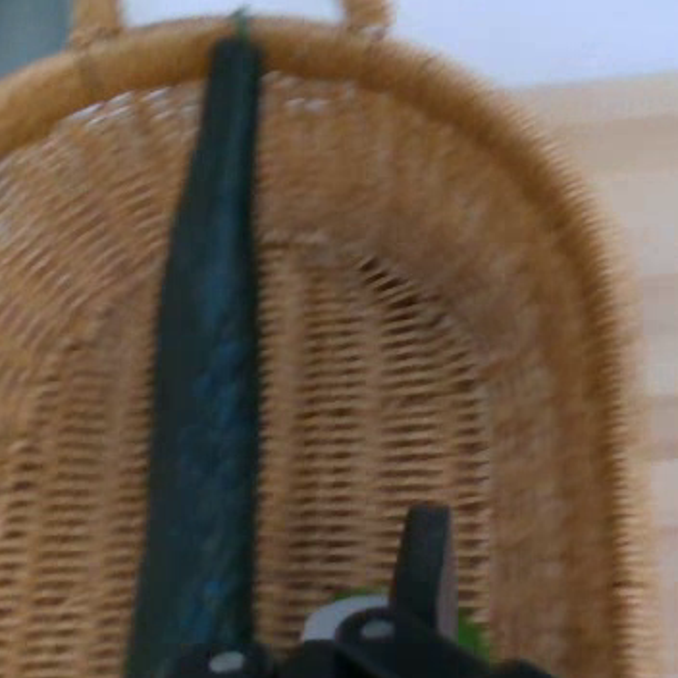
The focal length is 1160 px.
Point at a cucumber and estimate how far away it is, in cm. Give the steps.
Location: (205, 415)
Edge pixels: (153, 404), (261, 413)
Span in the image = √((261 − 153)² + (413 − 404)²) = 108 px
Actual span ≈ 3.2 cm
Distance from the camera = focal length × actual span ÷ span in the image = 1160 × 3.2 ÷ 108 = 34.4 cm
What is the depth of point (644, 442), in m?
0.330
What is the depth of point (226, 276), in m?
0.365
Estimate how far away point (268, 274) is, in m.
0.428
